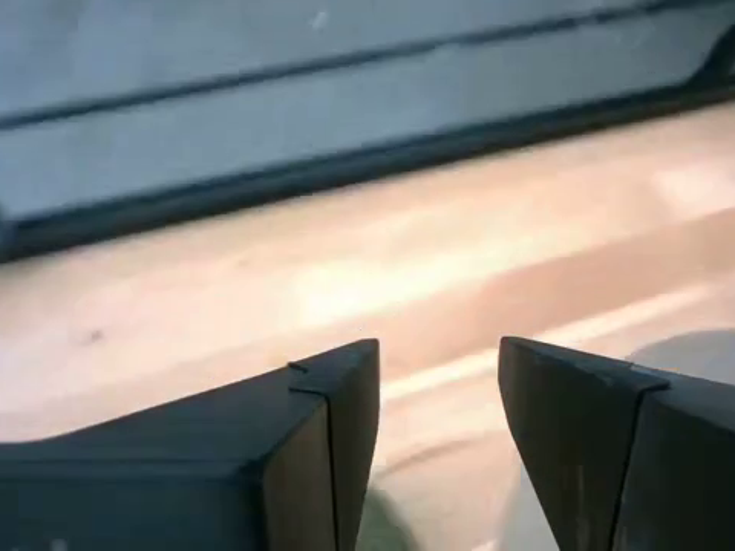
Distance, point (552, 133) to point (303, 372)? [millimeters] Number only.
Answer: 367
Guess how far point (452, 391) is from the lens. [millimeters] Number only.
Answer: 269
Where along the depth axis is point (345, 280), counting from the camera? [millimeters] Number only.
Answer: 306
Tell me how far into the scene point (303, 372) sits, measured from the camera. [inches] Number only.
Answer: 3.5
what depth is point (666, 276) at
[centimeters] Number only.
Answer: 32.9
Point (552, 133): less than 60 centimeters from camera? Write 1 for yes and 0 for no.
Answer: 1
